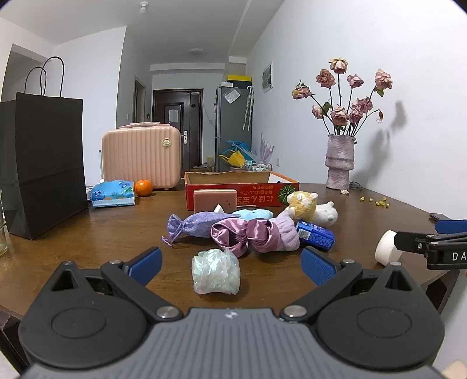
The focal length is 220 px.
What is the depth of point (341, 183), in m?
0.857
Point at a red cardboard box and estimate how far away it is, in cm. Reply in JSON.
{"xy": [258, 190], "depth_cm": 59.0}
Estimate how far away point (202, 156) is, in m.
4.995
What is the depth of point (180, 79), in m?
4.379
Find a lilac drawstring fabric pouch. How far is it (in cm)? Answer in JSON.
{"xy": [198, 224], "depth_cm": 37.0}
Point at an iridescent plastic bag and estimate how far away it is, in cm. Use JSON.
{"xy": [214, 267], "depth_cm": 23.7}
